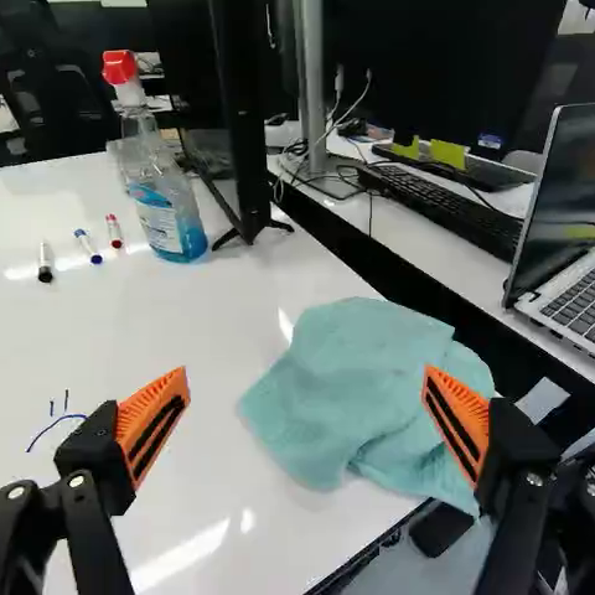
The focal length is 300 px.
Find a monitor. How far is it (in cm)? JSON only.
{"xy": [591, 135], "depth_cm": 32.2}
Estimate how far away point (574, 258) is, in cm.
45.4
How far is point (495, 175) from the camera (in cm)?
74.2
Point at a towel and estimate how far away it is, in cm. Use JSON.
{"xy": [335, 408], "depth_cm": 25.4}
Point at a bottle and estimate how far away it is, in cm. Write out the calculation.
Position in the image: (167, 210)
Edges: (121, 168), (166, 148)
Apparent span = sqrt((166 - 121)^2 + (168 - 148)^2) = 49 px
Actual span ≈ 7.0 cm
Distance = focal length * actual span / apparent span = 300 * 7.0 / 49 = 42.9 cm
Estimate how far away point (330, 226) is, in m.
0.62
